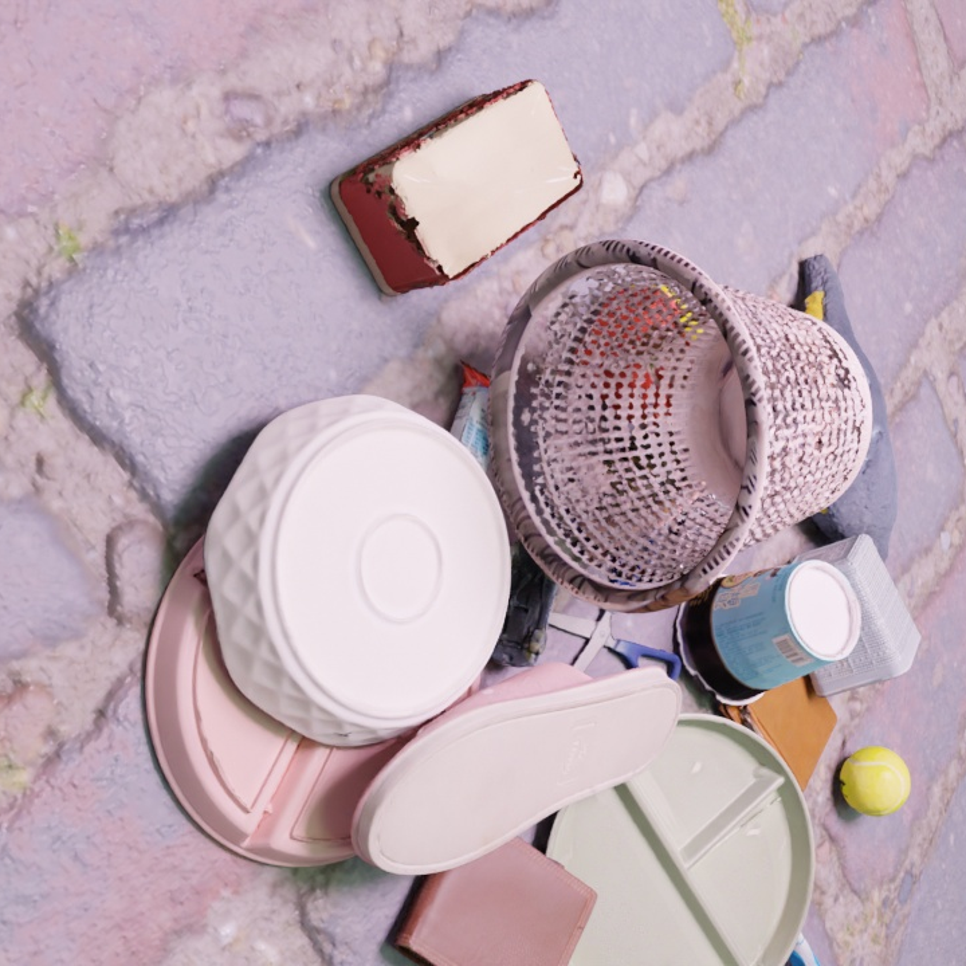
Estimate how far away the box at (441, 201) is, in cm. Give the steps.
Opposite edges: (356, 248), (564, 131)
True size: about 15.6 cm
Size in the image = sqrt((564 - 356)^2 + (248 - 131)^2) = 239 px
Focal length: about 1230 px
Distance = focal length * true size / size in the image = 1230 * 15.6 / 239 = 80.3 cm
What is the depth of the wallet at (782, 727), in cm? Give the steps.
Opposite edges: (719, 705), (807, 786)
True size: about 10.5 cm
Size in the image = sqrt((807 - 719)^2 + (786 - 705)^2) = 120 px
Distance = focal length * true size / size in the image = 1230 * 10.5 / 120 = 107.6 cm
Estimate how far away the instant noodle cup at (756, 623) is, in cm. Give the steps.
Opposite edges: (685, 666), (852, 588)
True size: about 14.7 cm
Size in the image = sqrt((852 - 685)^2 + (666 - 588)^2) = 184 px
Distance = focal length * true size / size in the image = 1230 * 14.7 / 184 = 98.3 cm
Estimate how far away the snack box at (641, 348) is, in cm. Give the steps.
Opposite edges: (656, 283), (656, 419)
True size: about 10.3 cm
Size in the image = 419 - 283 = 136 px
Distance = focal length * true size / size in the image = 1230 * 10.3 / 136 = 93.2 cm
